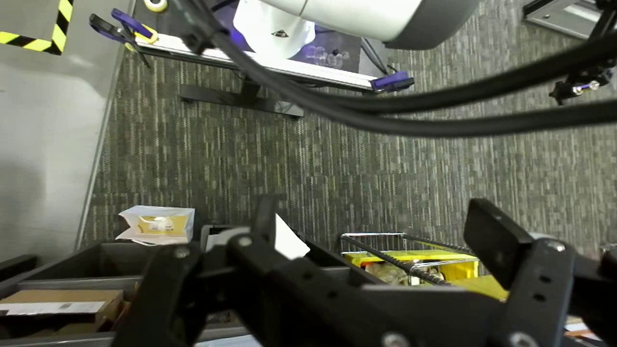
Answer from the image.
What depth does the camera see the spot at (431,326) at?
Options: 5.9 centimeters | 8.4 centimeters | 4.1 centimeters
8.4 centimeters
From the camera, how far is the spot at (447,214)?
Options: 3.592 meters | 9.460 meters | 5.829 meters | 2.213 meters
2.213 meters
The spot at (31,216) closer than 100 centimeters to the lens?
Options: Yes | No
No
